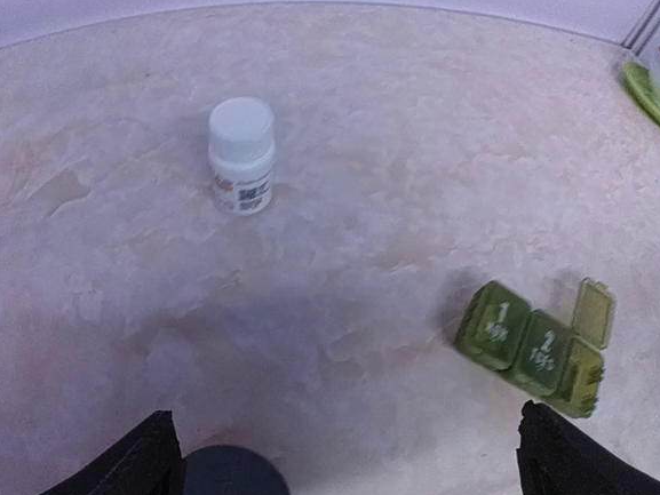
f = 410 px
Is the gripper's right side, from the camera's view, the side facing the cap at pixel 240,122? no
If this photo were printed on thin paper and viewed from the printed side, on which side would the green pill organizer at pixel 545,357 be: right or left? right
